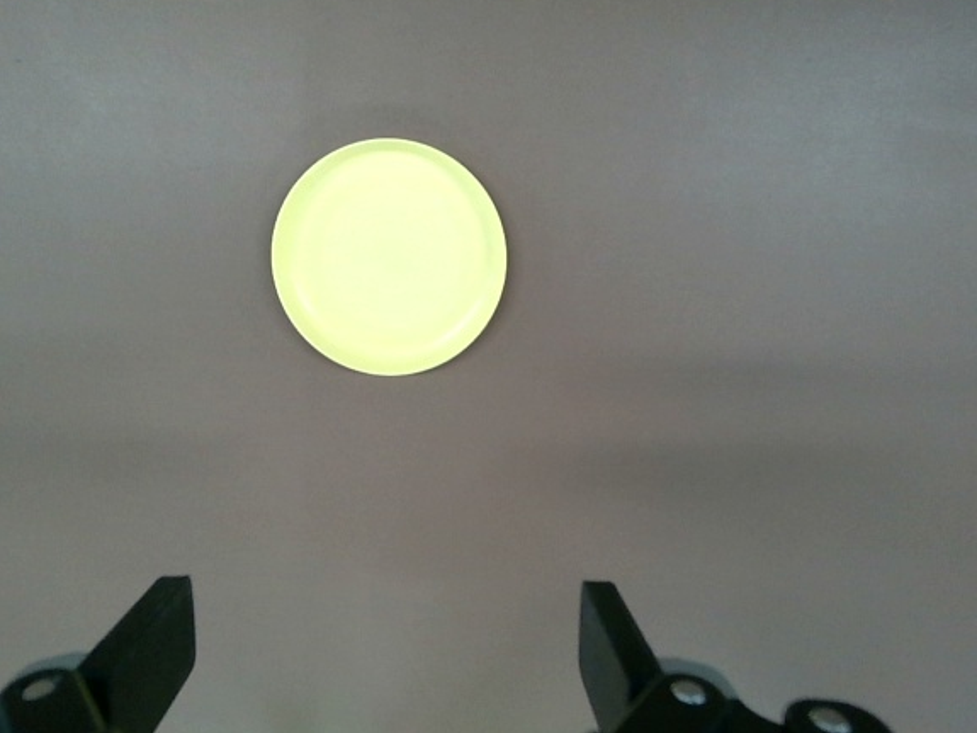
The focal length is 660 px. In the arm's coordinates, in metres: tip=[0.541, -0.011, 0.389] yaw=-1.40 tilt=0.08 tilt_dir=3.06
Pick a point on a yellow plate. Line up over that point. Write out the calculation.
Yellow plate: at (389, 257)
Where the gripper would land: (429, 339)
Error right in the image ~ -0.030 m
Error up in the image ~ 0.067 m
Image right, in the arm's axes = (cos(yaw), sin(yaw)) = (cos(-1.40), sin(-1.40)) = (0.170, -0.985)
Image up, in the arm's axes = (-sin(yaw), cos(yaw)) = (0.985, 0.170)
Move = error right * image right + error up * image up = -0.030 * (0.170, -0.985) + 0.067 * (0.985, 0.170) = (0.061, 0.041) m
Goal = tip + move = (0.541, -0.011) + (0.061, 0.041) = (0.602, 0.030) m
Length of the move = sqrt(0.061**2 + 0.041**2) = 0.073 m
Lined up before moving (within 0.02 m)? 0.073 >= 0.02, so no
